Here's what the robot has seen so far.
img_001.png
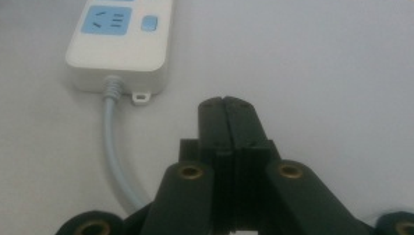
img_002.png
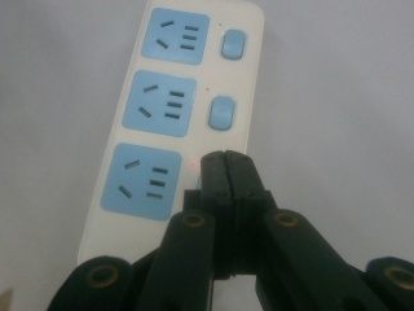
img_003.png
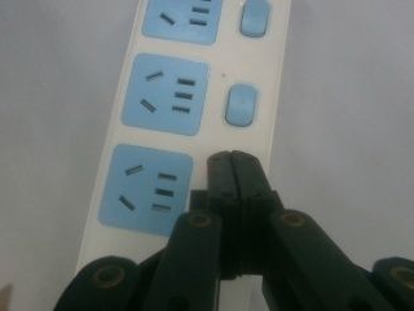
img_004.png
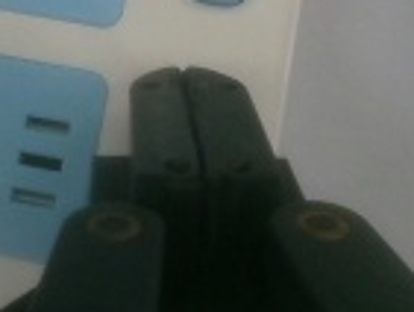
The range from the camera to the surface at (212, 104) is 87 millimetres.
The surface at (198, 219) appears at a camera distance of 80 millimetres.
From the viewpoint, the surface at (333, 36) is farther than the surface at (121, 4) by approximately 35 millimetres.
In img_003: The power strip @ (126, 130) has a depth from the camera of 119 millimetres.
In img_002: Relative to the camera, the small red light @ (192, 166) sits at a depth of 139 millimetres.
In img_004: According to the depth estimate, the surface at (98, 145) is 110 millimetres from the camera.
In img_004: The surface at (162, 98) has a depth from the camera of 91 millimetres.
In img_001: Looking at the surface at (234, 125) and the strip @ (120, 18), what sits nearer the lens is the surface at (234, 125).
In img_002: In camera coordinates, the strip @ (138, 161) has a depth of 138 millimetres.
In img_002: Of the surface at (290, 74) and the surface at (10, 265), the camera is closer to the surface at (10, 265).
